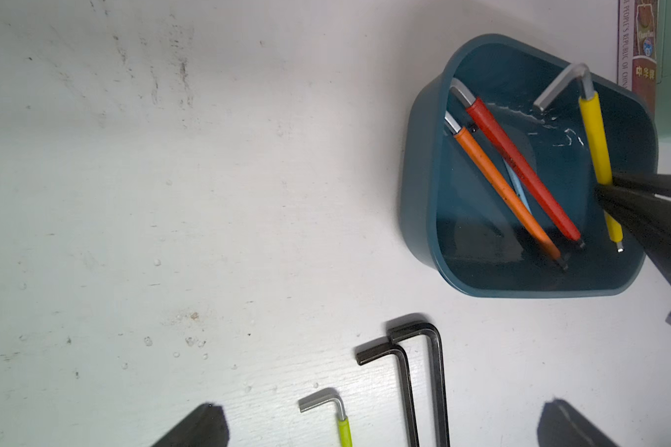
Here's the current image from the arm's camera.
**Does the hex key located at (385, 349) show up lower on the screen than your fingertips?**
No.

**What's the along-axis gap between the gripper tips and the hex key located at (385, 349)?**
The hex key located at (385, 349): 13.6 centimeters.

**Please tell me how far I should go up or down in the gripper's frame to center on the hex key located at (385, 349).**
Move the gripper 11.4 centimeters down.

